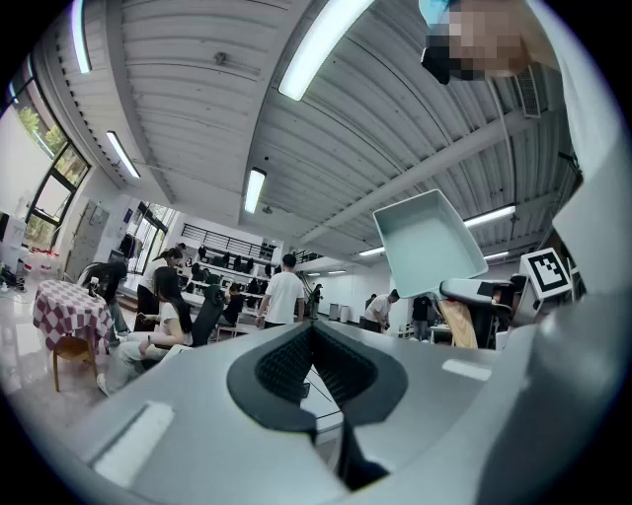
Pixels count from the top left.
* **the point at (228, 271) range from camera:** 3.01 m
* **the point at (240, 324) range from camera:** 3.31 m
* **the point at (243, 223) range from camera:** 3.83 m
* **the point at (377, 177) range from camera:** 1.91 m
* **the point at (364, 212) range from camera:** 2.78 m
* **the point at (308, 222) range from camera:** 3.55 m
